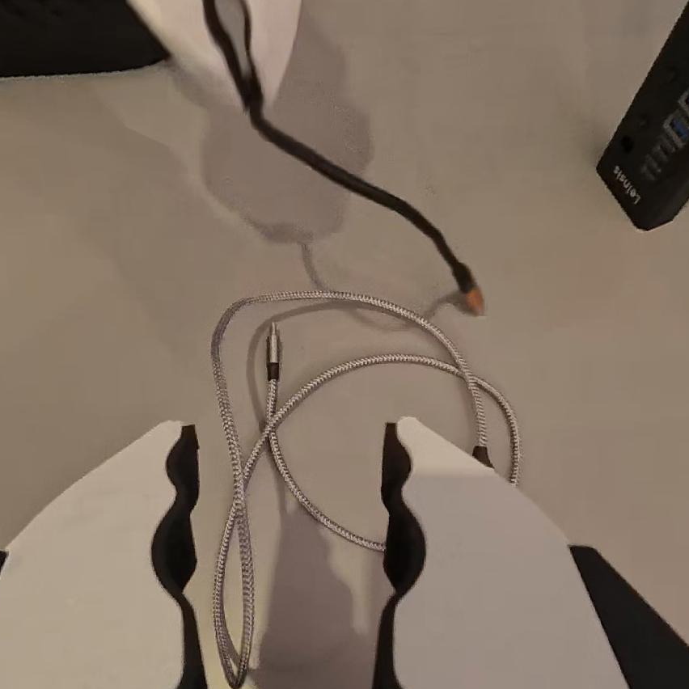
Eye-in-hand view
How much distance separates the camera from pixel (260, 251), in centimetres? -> Roughly 37.3 cm
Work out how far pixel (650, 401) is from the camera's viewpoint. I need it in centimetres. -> Roughly 33.9 cm
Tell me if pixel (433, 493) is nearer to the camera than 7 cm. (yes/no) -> No
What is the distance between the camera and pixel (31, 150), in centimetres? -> Roughly 39.9 cm
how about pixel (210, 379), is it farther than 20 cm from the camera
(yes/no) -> Yes
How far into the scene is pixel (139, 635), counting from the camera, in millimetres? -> Roughly 73 mm
